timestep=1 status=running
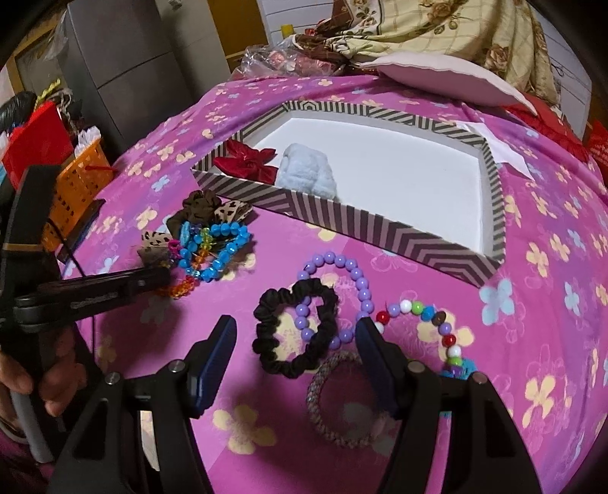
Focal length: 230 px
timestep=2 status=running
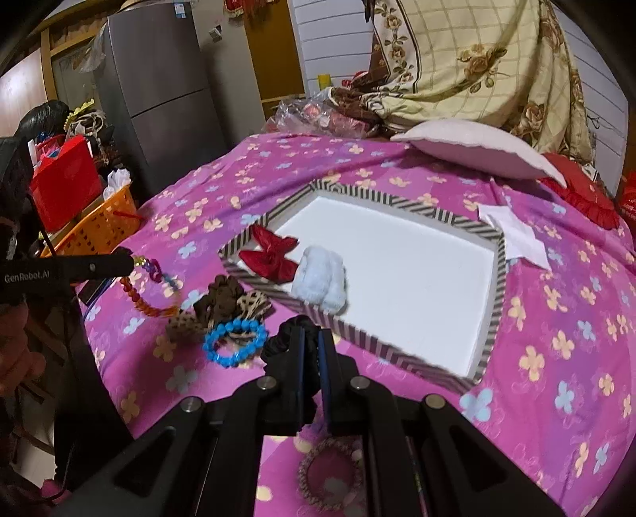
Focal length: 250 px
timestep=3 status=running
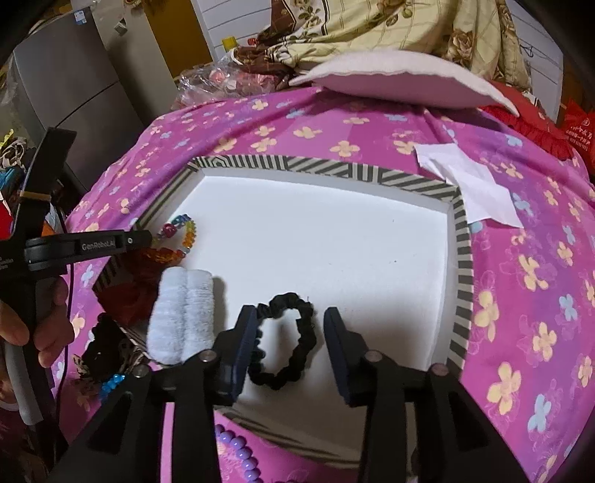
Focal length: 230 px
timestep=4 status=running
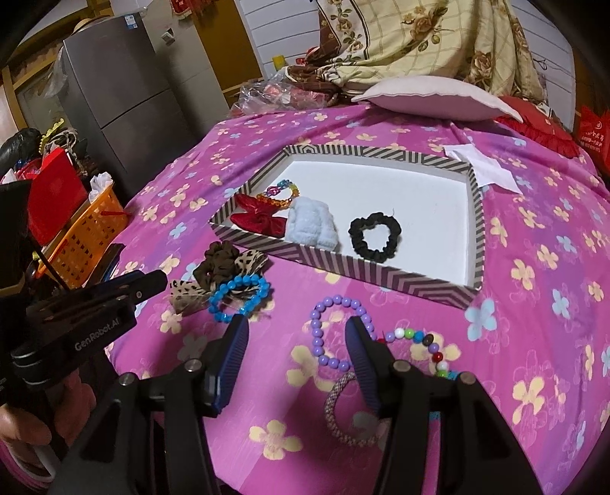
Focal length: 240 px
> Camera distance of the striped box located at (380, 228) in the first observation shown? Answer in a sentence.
From where the picture was taken, the striped box located at (380, 228) in the first observation shown is about 16.3 cm away.
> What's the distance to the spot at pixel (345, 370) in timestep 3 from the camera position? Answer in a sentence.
The spot at pixel (345, 370) in timestep 3 lies at roughly 7.4 cm from the camera.
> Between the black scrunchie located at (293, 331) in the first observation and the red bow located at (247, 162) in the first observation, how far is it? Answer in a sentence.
As the crow flies, the red bow located at (247, 162) in the first observation to the black scrunchie located at (293, 331) in the first observation is 19.6 cm.
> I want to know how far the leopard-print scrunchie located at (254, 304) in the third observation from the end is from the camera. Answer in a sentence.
From the lens, the leopard-print scrunchie located at (254, 304) in the third observation from the end is about 28.1 cm away.
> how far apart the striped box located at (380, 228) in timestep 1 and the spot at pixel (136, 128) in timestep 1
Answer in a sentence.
The distance separating the striped box located at (380, 228) in timestep 1 and the spot at pixel (136, 128) in timestep 1 is roughly 139.8 cm.
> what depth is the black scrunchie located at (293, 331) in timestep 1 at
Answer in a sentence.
From where the picture was taken, the black scrunchie located at (293, 331) in timestep 1 is about 16.0 cm away.
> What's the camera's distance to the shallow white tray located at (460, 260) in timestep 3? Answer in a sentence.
Seen from the camera, the shallow white tray located at (460, 260) in timestep 3 lies at a depth of 13.7 cm.
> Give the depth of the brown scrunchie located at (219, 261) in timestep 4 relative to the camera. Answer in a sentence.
The z-distance from the camera to the brown scrunchie located at (219, 261) in timestep 4 is 27.4 cm.
